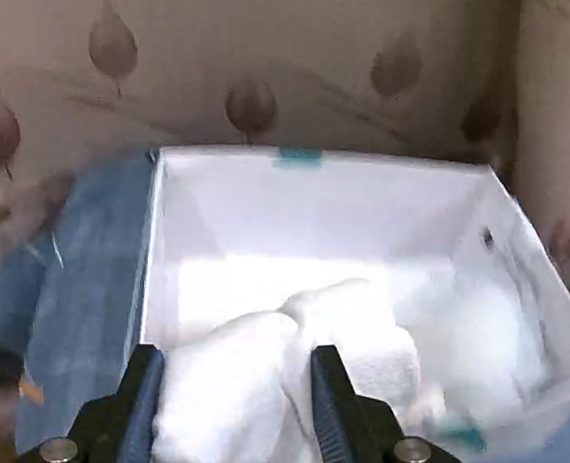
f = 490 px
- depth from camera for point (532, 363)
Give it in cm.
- Roughly 33.1 cm.
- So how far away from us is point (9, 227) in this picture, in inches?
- Roughly 20.9 in.
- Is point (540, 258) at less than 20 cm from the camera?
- No.
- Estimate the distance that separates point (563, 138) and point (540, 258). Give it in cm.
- Roughly 12.4 cm.
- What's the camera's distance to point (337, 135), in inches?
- Roughly 22.9 in.
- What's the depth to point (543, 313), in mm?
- Roughly 345 mm.
